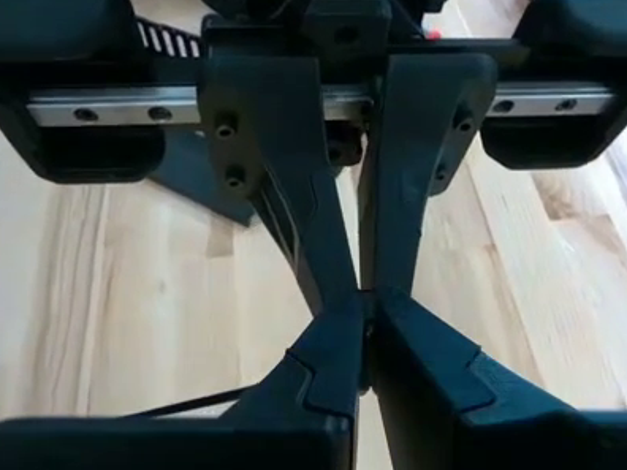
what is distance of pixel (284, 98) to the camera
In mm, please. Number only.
119
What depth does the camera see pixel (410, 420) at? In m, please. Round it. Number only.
0.08
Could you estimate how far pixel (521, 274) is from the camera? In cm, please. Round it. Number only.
35
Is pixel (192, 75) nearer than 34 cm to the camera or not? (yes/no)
yes
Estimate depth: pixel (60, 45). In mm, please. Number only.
119
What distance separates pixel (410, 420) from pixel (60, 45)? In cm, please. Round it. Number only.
11
